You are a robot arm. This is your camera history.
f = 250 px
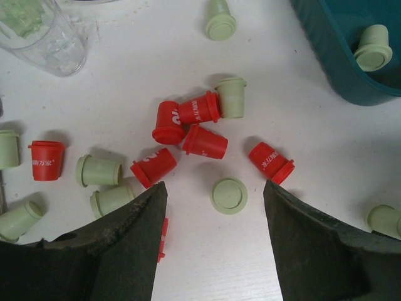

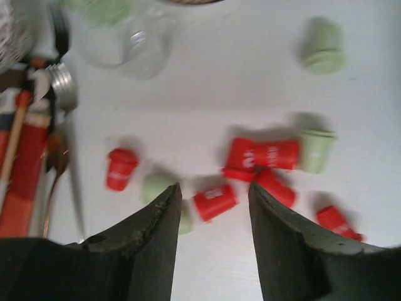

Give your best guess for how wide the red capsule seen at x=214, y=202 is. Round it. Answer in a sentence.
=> The real-world width of the red capsule seen at x=214, y=202 is close to 3 cm.
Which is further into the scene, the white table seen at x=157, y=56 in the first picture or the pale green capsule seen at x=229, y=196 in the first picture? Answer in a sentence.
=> Of the white table seen at x=157, y=56 in the first picture and the pale green capsule seen at x=229, y=196 in the first picture, the more distant from the viewpoint is the white table.
